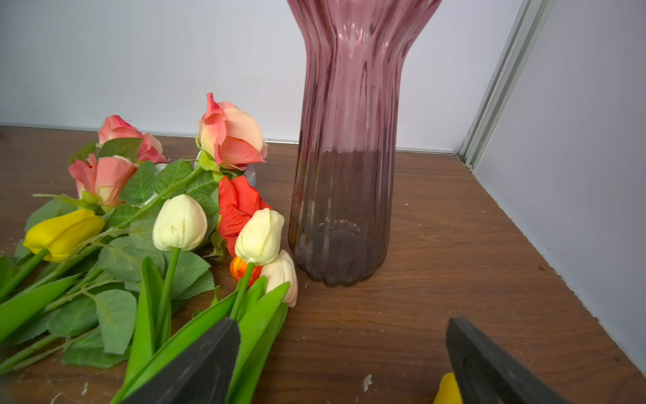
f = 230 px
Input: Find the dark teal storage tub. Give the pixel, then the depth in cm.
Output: I can't see the dark teal storage tub here.
Input: Would the point at (513, 219) be farther from the viewpoint than the plain vase?
Output: Yes
Input: What's the depth to the point at (78, 213), in cm? Tell me briefly.
Output: Estimated at 21.1 cm.
